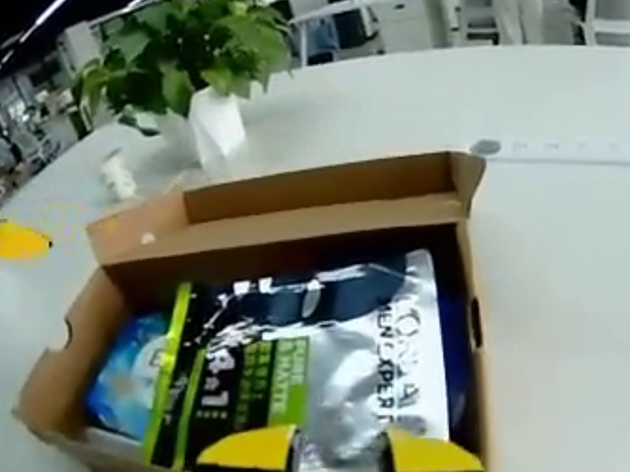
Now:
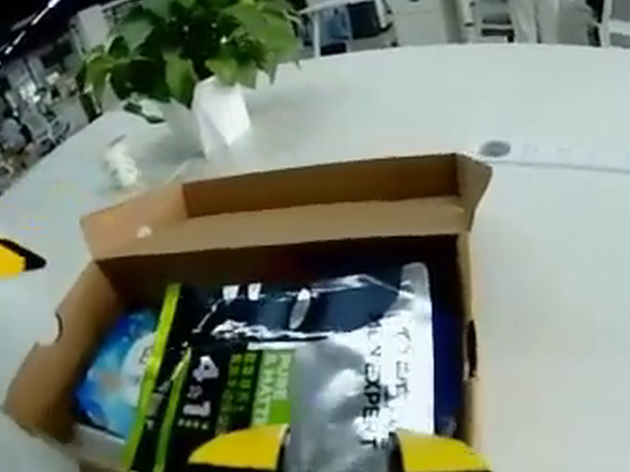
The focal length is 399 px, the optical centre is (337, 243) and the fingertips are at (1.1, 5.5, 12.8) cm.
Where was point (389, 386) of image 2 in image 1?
[401, 364]
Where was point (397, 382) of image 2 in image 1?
[408, 360]
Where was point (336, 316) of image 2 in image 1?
[346, 303]
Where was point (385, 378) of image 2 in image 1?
[397, 357]
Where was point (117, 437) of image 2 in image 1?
[131, 438]
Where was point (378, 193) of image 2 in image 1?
[376, 192]
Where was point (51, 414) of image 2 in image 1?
[63, 417]
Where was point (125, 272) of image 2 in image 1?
[132, 277]
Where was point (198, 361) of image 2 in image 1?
[214, 354]
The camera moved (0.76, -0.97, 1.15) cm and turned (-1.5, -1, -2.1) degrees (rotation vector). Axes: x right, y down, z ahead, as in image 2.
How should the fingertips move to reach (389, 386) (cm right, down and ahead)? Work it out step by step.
In image 1: (401, 364)
Lens distortion: small
Without the rotation = (401, 364) rotated by (1.5, 1, 2.1) degrees = (403, 355)
Shift in y = 355 - 386 = -31 px
Pixels from centre = 355 - 243 = 112 px
Depth = (focal length × move down - pixels from centre × move ahead) / shift = (399 × (-0.97) - 112 × 1.15) / (-31) = (-387.03 - 128.8) / (-31) = -515.83 / (-31) = 16.6 cm
Right of the camera ≈ 2.3 cm
Down from the camera ≈ 6.3 cm
From the fingertips = (right, down, depth) - fingertips = (2.3, 6.3, 16.6) - (1.1, 5.5, 12.8) = (1.2, 0.8, 3.8) cm
Between the fingers? no
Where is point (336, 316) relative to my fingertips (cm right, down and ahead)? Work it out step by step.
In image 1: (346, 303)
Lens distortion: small
Without the rotation = (346, 303) rotated by (1.5, 1, 2.1) degrees = (351, 293)
Shift in y = 293 - 316 = -23 px
Pixels from centre = 293 - 243 = 50 px
Depth = (focal length × move down - pixels from centre × move ahead) / shift = (399 × (-0.97) - 50 × 1.15) / (-23) = (-387.03 - 57.5) / (-23) = -444.53 / (-23) = 19.3 cm
Right of the camera = (x - centre x) × depth / focal length = (336 - 337) × 19.3 / 399 = 0.0 cm
Down from the camera = (y - centre y) × depth / focal length = (316 - 243) × 19.3 / 399 = 3.5 cm
From the fingertips = (right, down, depth) - fingertips = (0.0, 3.5, 19.3) - (1.1, 5.5, 12.8) = (-1.1, -2.0, 6.5) cm
Between the fingers? no
